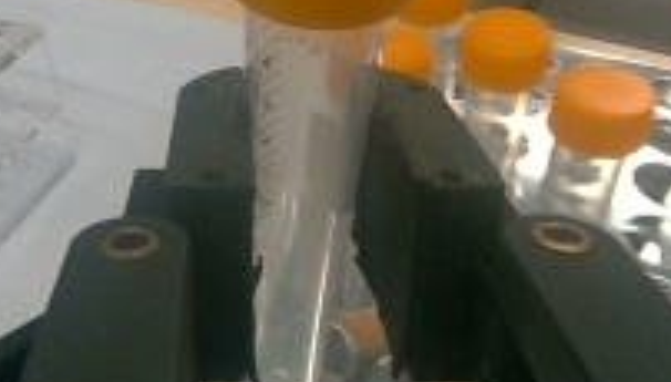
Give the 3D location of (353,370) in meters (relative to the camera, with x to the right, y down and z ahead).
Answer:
(0.004, 0.041, 0.170)

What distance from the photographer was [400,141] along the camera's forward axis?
3.25 inches

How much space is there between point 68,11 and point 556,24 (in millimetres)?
1496

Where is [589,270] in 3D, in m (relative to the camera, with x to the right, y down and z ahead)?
(0.023, 0.007, 0.071)

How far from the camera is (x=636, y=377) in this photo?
0.059 metres

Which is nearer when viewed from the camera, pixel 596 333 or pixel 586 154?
pixel 596 333

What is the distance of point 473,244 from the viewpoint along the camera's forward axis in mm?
79

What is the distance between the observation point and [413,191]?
77 mm

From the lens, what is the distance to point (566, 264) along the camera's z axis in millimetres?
72

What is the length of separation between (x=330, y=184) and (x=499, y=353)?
2.7 cm

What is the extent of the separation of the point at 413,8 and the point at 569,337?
0.145m

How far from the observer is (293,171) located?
0.279ft

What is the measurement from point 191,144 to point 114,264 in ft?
0.060

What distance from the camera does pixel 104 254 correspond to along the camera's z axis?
6.9 cm

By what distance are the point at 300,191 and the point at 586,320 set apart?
0.036m

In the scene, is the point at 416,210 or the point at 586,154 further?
the point at 586,154

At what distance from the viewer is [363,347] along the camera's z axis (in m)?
0.174

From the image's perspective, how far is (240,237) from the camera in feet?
0.250

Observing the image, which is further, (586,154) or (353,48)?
(586,154)

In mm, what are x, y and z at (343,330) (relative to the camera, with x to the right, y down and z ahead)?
(1, 33, 177)

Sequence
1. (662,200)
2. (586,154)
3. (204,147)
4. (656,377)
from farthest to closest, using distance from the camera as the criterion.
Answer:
(662,200) > (586,154) > (204,147) > (656,377)

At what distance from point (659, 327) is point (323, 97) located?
0.121 ft

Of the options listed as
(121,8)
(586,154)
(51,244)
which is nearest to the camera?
(586,154)
